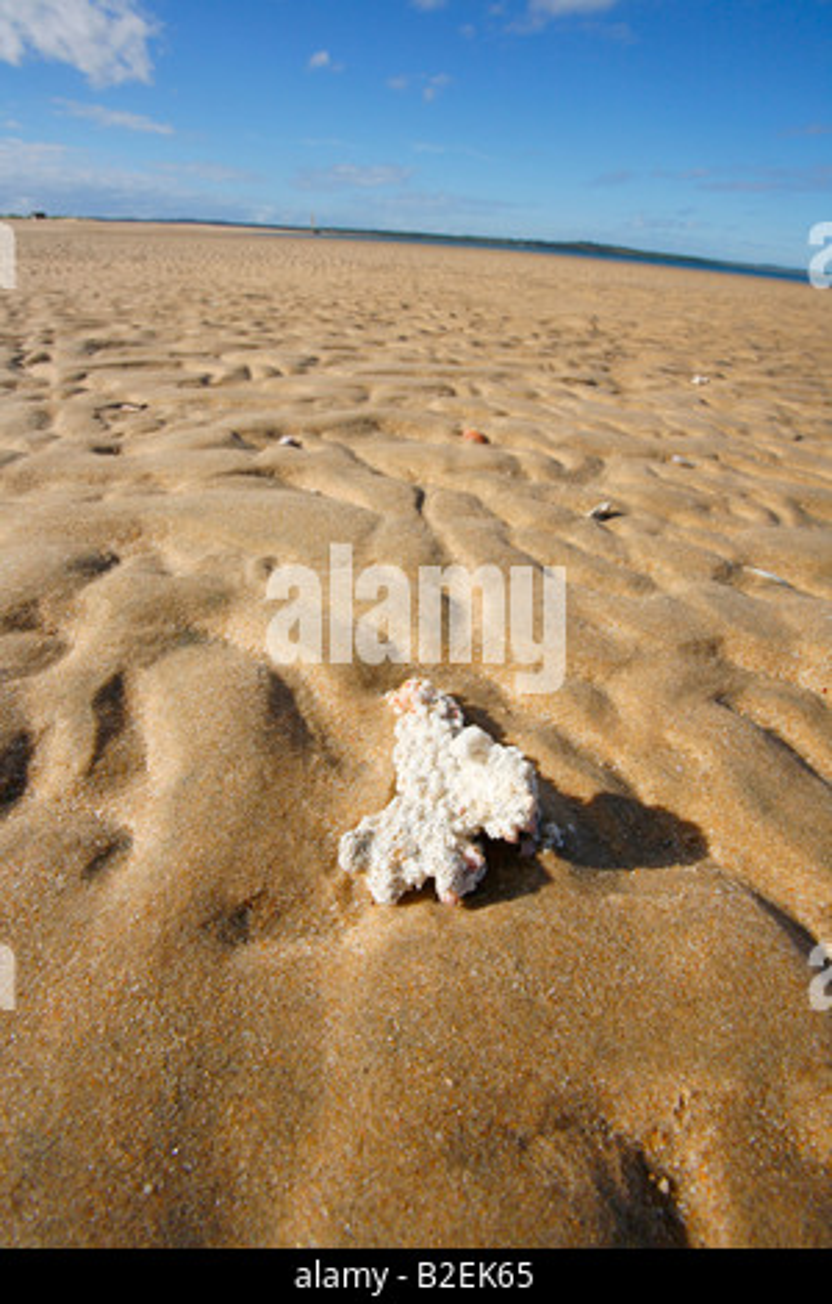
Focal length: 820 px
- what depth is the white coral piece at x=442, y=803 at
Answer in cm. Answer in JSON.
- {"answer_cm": 31.7}
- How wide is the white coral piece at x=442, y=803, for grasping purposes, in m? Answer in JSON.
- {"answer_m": 0.075}
